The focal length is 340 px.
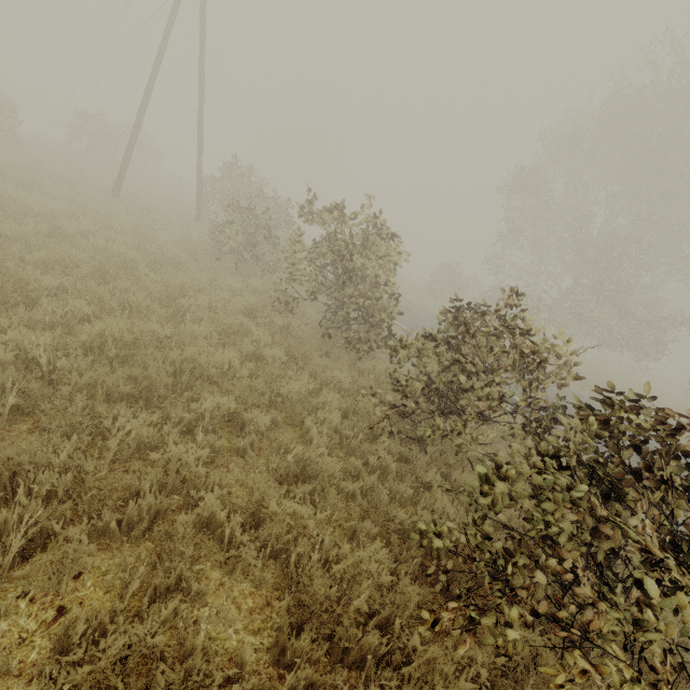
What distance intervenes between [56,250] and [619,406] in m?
8.72

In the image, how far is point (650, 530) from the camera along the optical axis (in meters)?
2.36

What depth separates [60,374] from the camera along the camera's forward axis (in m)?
4.18

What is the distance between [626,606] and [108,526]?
4.13m

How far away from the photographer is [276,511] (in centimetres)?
331

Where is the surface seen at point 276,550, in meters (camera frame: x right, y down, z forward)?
(-0.64, 1.93, 3.24)

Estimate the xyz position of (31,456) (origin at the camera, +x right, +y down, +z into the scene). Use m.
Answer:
(-2.62, 0.93, 2.88)

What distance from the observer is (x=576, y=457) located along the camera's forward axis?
2.83m

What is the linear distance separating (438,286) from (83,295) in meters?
25.5

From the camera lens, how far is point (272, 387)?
5.61 meters

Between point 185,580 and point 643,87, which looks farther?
point 643,87

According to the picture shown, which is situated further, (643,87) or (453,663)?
(643,87)

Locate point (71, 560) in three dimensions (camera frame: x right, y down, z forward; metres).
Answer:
(-2.12, 1.67, 2.67)

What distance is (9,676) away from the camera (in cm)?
203

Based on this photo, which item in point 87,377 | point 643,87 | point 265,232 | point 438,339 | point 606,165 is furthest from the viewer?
point 606,165

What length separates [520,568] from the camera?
2.33 meters

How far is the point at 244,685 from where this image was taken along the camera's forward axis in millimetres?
2205

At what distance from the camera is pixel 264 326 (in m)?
8.17

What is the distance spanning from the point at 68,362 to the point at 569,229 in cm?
2933

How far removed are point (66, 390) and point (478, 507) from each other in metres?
4.07

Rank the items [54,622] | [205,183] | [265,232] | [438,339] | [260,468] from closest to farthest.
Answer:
[54,622] → [260,468] → [438,339] → [265,232] → [205,183]

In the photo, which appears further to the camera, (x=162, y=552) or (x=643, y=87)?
(x=643, y=87)

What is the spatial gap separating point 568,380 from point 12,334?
637cm
